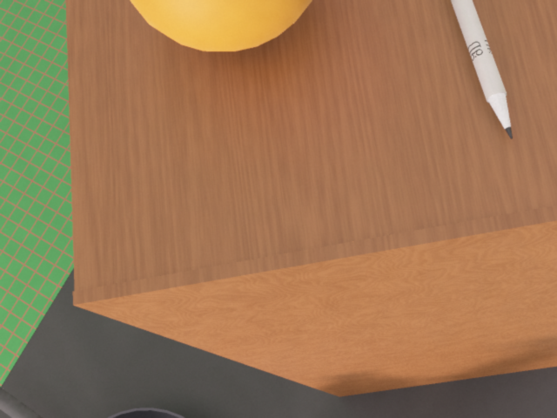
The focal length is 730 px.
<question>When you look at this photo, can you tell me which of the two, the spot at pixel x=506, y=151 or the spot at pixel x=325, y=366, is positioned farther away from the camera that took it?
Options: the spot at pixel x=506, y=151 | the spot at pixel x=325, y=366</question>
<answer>the spot at pixel x=325, y=366</answer>
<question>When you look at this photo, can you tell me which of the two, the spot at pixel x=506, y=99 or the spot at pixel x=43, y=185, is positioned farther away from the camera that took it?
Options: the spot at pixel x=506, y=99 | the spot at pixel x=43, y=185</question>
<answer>the spot at pixel x=43, y=185</answer>
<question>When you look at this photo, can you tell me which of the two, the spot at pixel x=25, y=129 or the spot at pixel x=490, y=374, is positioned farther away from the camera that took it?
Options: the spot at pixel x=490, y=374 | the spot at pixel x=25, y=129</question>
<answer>the spot at pixel x=25, y=129</answer>
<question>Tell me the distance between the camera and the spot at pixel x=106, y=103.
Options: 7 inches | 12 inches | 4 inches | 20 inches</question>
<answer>12 inches</answer>
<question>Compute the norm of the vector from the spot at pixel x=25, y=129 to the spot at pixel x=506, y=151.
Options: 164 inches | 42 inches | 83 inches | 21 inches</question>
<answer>83 inches</answer>
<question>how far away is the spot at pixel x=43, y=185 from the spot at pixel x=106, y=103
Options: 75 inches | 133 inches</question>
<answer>75 inches</answer>
